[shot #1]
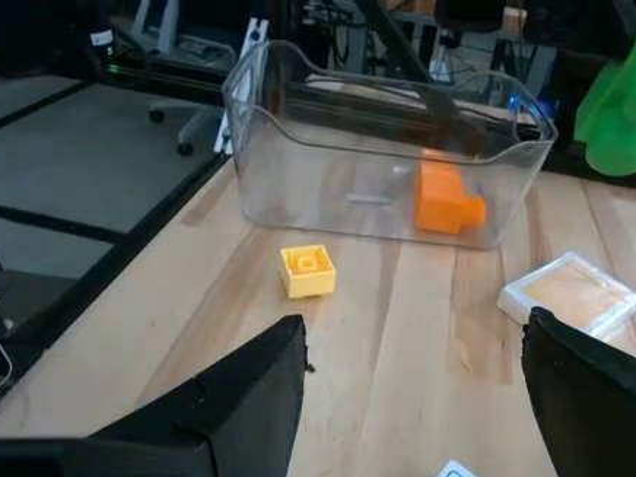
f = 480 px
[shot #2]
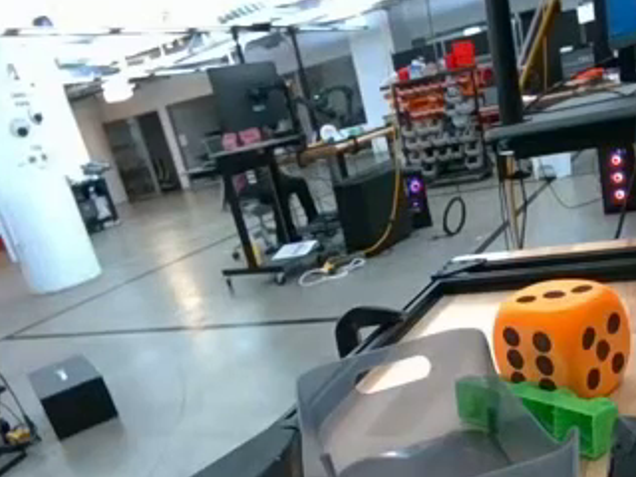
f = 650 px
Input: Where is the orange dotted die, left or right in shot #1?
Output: right
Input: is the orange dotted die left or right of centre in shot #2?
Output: right
